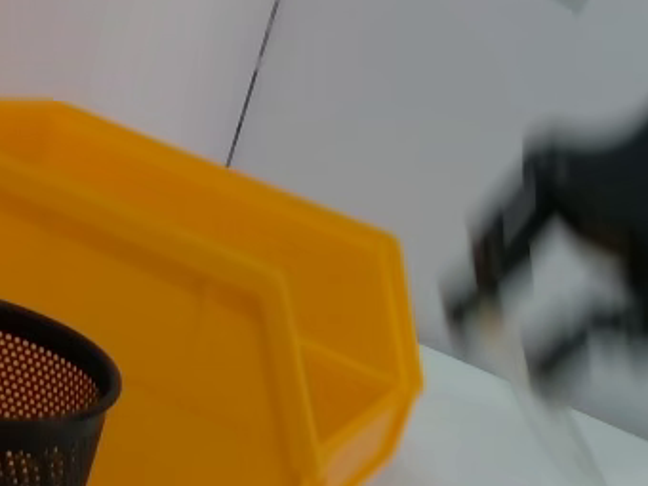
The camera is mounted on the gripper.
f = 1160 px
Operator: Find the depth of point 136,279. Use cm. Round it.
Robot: ~41 centimeters
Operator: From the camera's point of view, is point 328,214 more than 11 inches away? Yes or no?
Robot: Yes
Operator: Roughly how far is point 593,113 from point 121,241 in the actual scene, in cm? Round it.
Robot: ~46 centimeters
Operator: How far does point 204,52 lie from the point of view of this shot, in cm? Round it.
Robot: ~79 centimeters
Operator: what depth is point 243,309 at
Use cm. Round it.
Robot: ~40 centimeters
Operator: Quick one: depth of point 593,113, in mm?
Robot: ~784 millimeters
